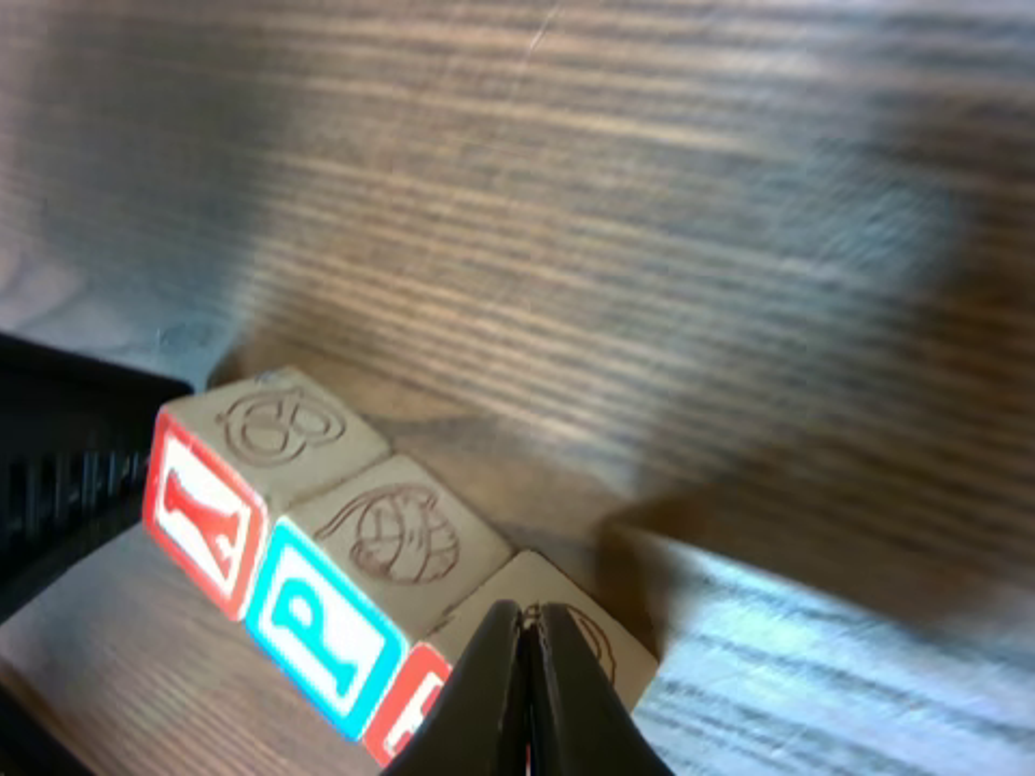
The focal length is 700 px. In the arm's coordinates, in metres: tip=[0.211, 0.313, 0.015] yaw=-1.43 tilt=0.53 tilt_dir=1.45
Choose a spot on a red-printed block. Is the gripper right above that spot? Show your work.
Red-printed block: at (201, 507)
Going straight down, the gripper lands at: (600, 556)
Gap right in the picture ≈ -0.062 m
Gap up in the picture ≈ 0.006 m
Picture right, in the arm's axes = (cos(yaw), sin(yaw)) = (cos(-1.43), sin(-1.43)) = (0.140, -0.990)
Picture up, in the arm's axes = (-sin(yaw), cos(yaw)) = (0.990, 0.140)
Move = gap right × picture right + gap up × picture up = -0.062 × (0.140, -0.990) + 0.006 × (0.990, 0.140) = (-0.003, 0.062) m
New position = tip + move = (0.211, 0.313) + (-0.003, 0.062) = (0.208, 0.375) m
Length of the move = √((-0.003)² + 0.062²) = 0.062 m
Lined up (within 0.02 m)? 0.062 ≥ 0.02, so no
